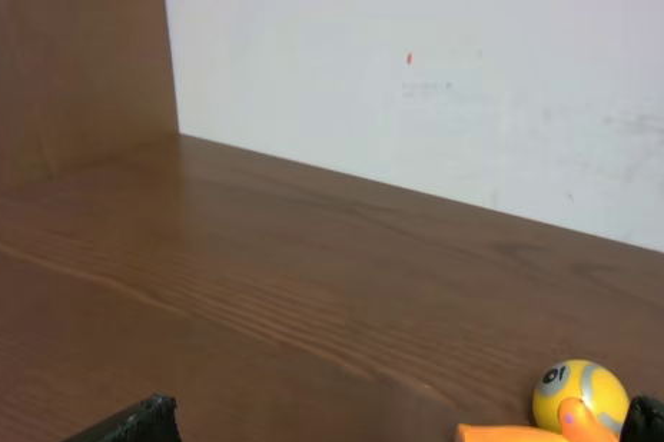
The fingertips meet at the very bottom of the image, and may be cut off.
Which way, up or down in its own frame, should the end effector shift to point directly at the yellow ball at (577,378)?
It's down in the gripper's frame.

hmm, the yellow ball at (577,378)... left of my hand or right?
From what I can see, right.

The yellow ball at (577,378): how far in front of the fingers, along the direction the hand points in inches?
About 5.9 inches, forward only.

